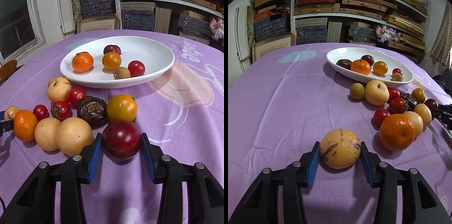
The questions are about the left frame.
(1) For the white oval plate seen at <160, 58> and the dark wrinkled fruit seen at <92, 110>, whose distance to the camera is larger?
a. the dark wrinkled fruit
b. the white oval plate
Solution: b. the white oval plate
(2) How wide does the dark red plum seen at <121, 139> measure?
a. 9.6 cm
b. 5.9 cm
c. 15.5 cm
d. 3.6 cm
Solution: d. 3.6 cm
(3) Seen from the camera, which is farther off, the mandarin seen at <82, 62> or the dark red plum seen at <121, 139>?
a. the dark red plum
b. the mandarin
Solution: b. the mandarin
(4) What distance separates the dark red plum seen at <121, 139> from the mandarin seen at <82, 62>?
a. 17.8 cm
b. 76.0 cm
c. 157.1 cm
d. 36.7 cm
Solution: a. 17.8 cm
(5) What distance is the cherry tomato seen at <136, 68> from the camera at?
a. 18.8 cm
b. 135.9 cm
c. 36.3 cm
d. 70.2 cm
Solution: a. 18.8 cm
